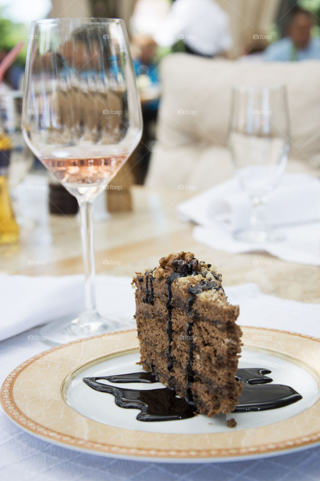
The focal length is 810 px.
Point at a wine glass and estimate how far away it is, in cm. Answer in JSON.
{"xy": [82, 126], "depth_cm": 54.7}
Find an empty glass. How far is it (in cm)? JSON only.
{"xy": [258, 150], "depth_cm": 76.4}
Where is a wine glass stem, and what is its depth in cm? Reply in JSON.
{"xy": [88, 253], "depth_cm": 56.7}
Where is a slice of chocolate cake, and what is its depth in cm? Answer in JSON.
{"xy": [188, 332], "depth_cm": 46.4}
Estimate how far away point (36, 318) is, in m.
0.563
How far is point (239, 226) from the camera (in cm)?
81.8
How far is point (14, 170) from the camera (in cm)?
88.0
